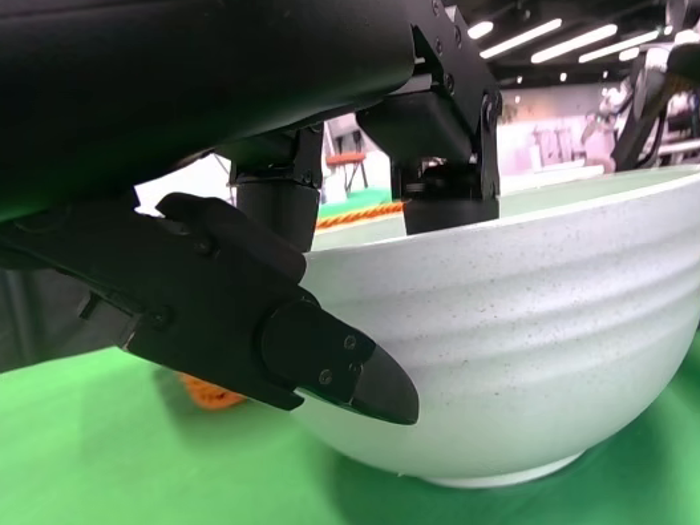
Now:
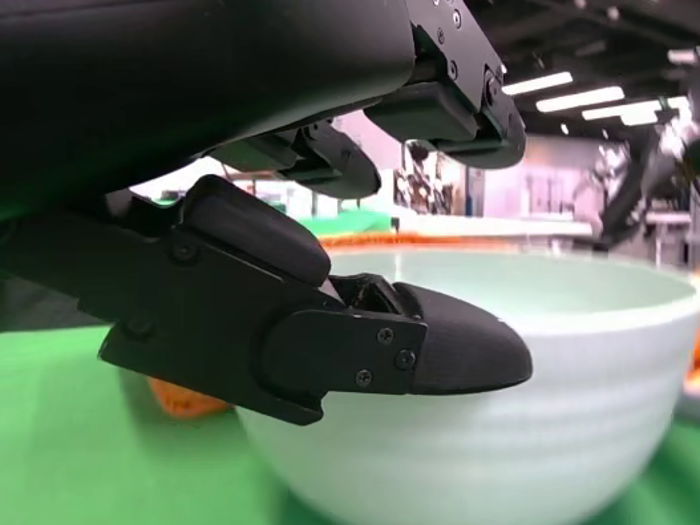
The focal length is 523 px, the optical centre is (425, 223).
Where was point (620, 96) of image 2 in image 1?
[614, 32]
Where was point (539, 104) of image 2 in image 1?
[533, 56]
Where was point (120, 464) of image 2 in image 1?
[163, 457]
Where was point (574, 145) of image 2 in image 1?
[576, 91]
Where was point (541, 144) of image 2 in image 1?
[541, 96]
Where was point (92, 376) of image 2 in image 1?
[128, 387]
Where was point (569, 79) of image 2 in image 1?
[559, 25]
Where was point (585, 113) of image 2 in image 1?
[581, 57]
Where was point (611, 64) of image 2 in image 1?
[600, 1]
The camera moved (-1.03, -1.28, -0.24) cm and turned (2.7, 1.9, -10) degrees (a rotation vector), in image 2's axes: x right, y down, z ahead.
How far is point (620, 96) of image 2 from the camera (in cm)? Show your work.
Same point in image 1: (614, 32)
Lens distortion: small
Corrected for the turn = (614, 32) rotated by (-2.7, -1.9, 10) degrees = (619, 95)
Shift in x = 619 - 620 = -1 px, too small to triangulate
Depth by eye ~ 603.3 cm
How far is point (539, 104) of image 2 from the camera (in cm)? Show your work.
Same point in image 1: (533, 56)
Lens distortion: small
Corrected for the turn = (533, 56) rotated by (-2.7, -1.9, 10) degrees = (538, 103)
Shift in x = 538 - 539 = -1 px, too small to triangulate
Depth by eye ~ 599.1 cm
